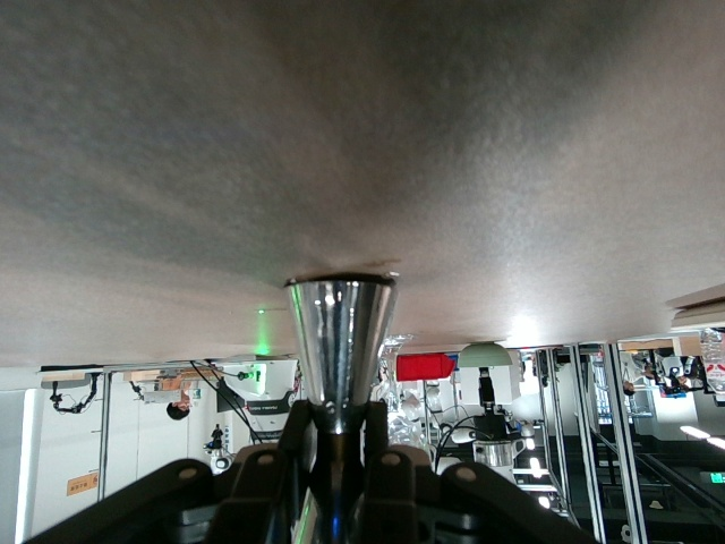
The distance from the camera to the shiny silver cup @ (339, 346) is 133 mm.
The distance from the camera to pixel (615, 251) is 129 mm.
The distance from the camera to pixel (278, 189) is 71 mm.
